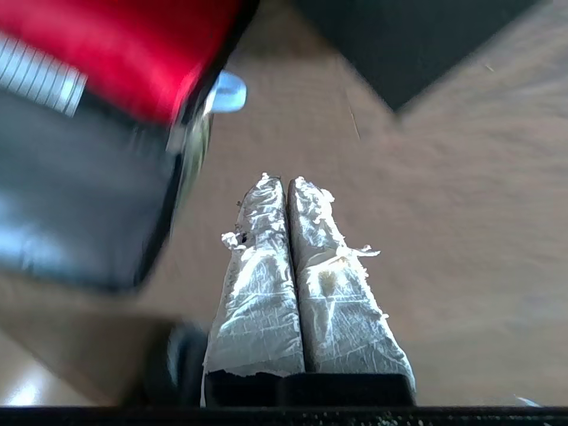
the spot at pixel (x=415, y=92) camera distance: 253 millimetres
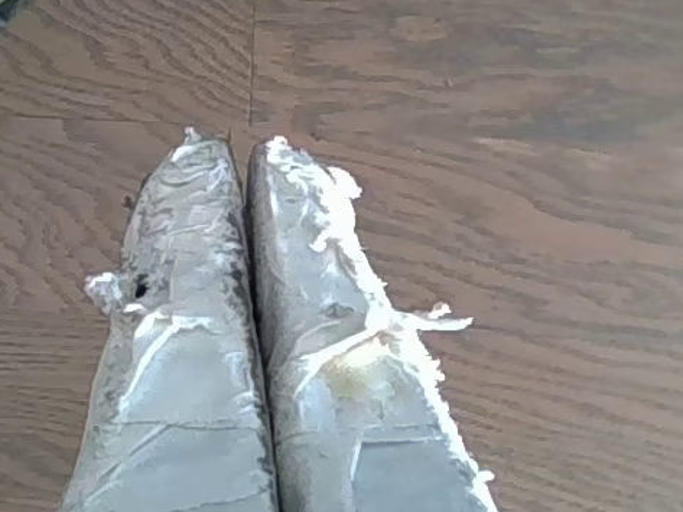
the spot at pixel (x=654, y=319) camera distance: 657 millimetres
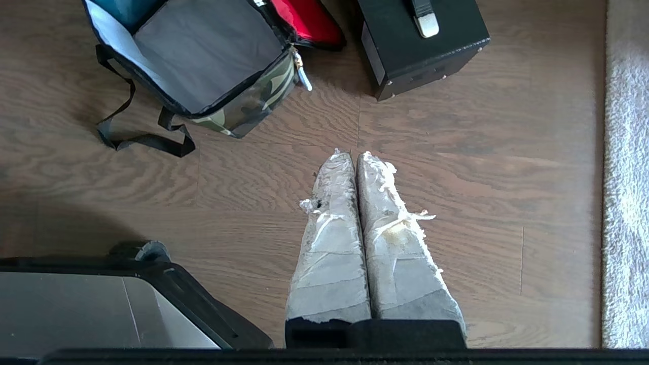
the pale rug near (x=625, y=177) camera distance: 603 millimetres
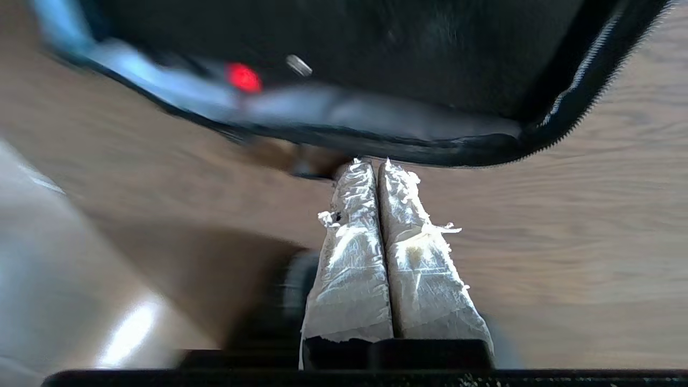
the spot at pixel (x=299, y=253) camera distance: 526 millimetres
